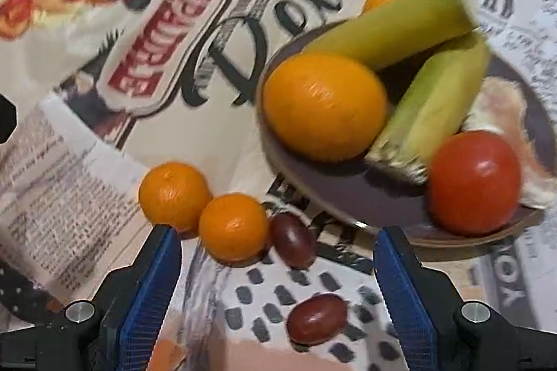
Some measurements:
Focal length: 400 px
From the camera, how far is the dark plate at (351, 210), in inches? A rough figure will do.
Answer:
Around 7 in.
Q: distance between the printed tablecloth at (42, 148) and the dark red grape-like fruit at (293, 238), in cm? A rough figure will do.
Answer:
I'd say 17 cm.
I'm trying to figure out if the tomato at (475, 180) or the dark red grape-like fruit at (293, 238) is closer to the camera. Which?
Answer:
I'd say the tomato.
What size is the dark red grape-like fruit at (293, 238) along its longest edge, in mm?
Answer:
29 mm end to end.
